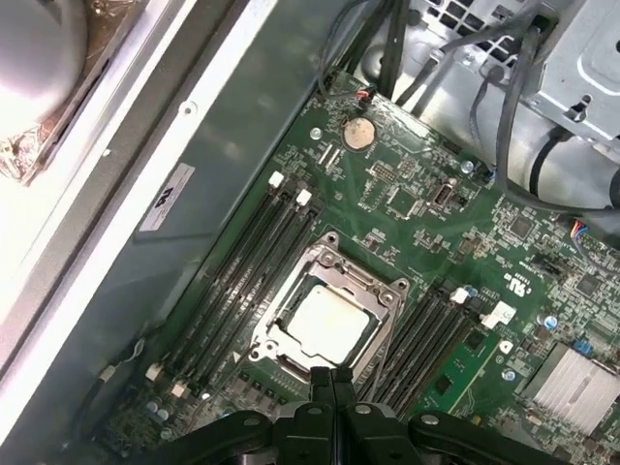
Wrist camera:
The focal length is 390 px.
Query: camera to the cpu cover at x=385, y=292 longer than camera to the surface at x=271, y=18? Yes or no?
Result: Yes.
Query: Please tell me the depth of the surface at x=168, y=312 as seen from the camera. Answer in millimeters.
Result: 260 millimeters from the camera.
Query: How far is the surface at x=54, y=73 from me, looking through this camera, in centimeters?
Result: 26.3 centimeters or so.
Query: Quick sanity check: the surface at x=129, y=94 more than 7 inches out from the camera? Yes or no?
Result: Yes.
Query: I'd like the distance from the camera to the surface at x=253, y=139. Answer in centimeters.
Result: Somewhere near 20.4 centimeters.
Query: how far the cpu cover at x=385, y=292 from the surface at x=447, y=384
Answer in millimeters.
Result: approx 67 millimeters
